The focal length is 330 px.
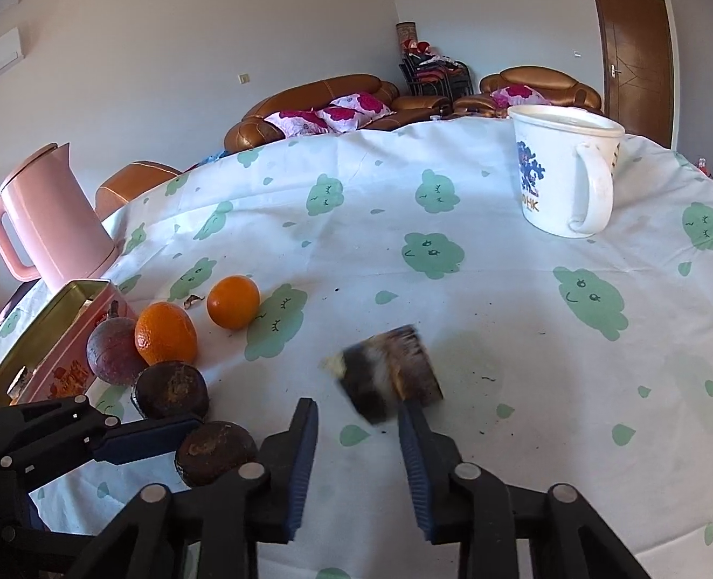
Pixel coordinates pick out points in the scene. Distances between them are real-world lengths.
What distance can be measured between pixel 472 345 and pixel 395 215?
6.55 inches

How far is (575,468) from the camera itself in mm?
100

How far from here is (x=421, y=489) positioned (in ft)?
0.240

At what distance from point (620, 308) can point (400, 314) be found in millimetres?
143

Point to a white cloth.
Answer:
(513, 302)

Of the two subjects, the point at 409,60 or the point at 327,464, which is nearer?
the point at 327,464

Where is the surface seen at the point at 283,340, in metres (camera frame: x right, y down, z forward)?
(-0.045, 0.031, 0.196)

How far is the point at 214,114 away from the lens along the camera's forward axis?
230.5 centimetres

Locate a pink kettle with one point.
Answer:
(47, 216)

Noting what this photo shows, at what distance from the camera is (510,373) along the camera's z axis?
0.477ft

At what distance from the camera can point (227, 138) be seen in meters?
2.387

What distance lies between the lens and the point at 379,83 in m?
3.088

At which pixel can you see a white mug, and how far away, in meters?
[561, 173], 0.195 meters

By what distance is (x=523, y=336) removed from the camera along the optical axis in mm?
160

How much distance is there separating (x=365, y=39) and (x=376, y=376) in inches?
168.24

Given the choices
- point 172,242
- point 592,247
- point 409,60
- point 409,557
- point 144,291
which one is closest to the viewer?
point 409,557

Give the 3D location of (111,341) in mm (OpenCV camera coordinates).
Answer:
(-159, 29, 169)

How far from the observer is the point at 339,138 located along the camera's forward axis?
0.368 metres

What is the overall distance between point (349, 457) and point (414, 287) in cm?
11.5

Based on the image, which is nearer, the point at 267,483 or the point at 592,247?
the point at 267,483
